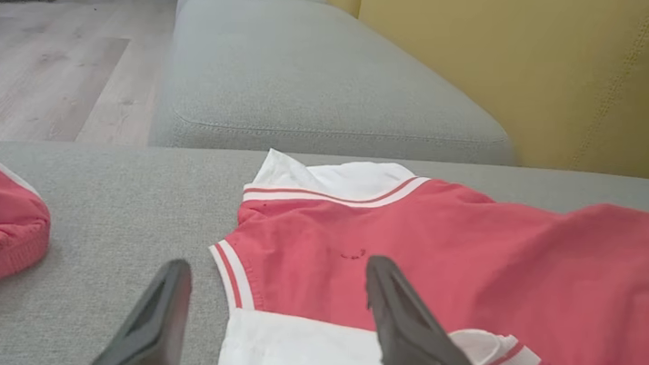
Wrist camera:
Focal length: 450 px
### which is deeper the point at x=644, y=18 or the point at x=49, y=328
the point at x=644, y=18

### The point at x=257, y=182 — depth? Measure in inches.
about 13.2 inches

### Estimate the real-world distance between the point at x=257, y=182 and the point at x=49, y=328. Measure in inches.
about 6.8 inches

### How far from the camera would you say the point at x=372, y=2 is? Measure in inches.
about 58.4 inches

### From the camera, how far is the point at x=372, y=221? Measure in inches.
about 13.3 inches

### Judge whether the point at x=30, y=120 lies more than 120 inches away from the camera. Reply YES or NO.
NO

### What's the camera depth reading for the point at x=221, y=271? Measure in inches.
about 10.2 inches

